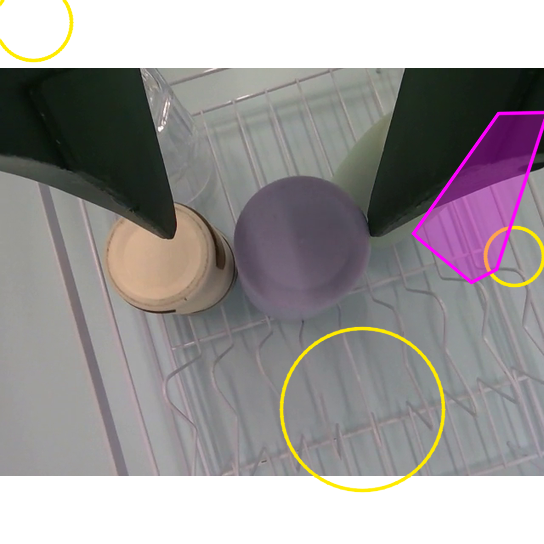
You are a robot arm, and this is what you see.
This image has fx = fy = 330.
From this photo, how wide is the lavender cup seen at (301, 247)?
around 62 mm

